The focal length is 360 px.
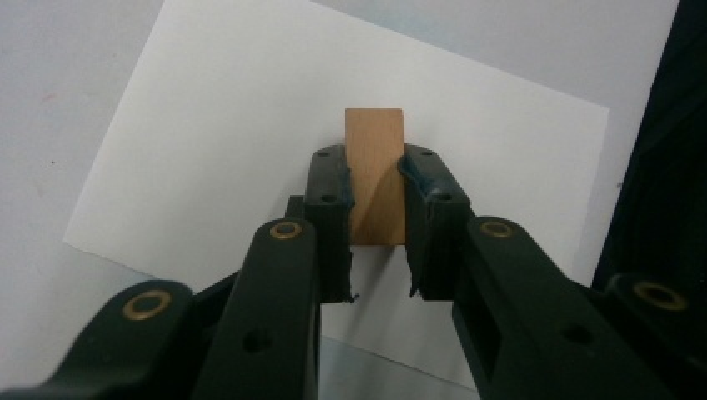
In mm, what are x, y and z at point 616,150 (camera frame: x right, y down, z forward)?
(87, -16, 117)

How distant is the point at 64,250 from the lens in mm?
108

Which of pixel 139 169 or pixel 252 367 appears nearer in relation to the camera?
pixel 252 367

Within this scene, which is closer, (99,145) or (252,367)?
(252,367)

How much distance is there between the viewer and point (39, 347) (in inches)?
4.14

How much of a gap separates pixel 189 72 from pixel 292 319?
9.4 centimetres

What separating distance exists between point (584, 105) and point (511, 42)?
0.032 meters

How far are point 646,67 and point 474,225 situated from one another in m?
0.098

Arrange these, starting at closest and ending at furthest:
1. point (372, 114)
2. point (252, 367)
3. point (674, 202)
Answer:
1. point (252, 367)
2. point (372, 114)
3. point (674, 202)

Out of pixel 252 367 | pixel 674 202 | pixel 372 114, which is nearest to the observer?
pixel 252 367

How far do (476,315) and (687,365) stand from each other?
0.033 m

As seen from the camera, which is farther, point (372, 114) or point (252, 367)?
point (372, 114)

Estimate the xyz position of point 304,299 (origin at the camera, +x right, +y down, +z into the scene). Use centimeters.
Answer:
(-0.8, 1.6, 5.9)

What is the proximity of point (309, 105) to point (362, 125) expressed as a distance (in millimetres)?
26

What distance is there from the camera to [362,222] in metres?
0.098

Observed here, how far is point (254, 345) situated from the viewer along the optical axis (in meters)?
0.053

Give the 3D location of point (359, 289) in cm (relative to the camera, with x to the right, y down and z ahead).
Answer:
(0.2, 2.8, 11.1)

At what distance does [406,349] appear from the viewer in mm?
109

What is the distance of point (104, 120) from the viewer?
11.2 cm

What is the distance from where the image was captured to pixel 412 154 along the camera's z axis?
0.097 metres

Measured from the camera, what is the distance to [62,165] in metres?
0.110

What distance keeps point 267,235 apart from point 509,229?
0.051 metres

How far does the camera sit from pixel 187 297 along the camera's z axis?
0.062 metres
